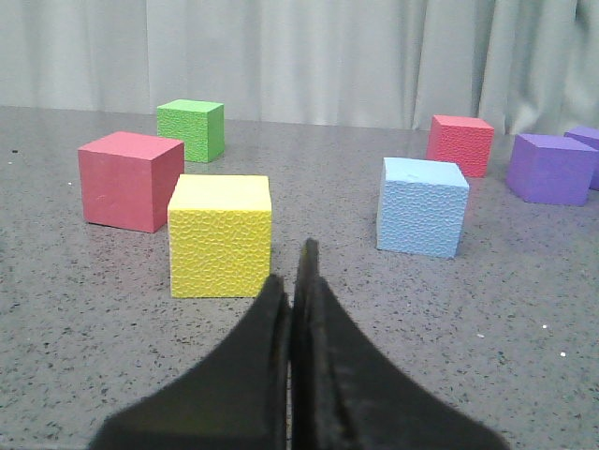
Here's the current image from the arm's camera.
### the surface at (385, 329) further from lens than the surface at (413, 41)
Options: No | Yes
No

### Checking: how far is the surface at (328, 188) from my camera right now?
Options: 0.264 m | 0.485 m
0.485 m

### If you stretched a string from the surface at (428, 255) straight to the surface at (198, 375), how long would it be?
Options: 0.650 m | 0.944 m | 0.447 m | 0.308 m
0.308 m

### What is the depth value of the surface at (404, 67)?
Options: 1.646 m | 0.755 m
0.755 m

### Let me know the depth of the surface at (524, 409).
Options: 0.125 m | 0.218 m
0.218 m

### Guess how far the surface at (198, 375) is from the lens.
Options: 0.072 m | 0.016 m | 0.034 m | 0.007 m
0.072 m

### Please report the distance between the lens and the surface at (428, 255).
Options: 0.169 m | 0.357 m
0.357 m

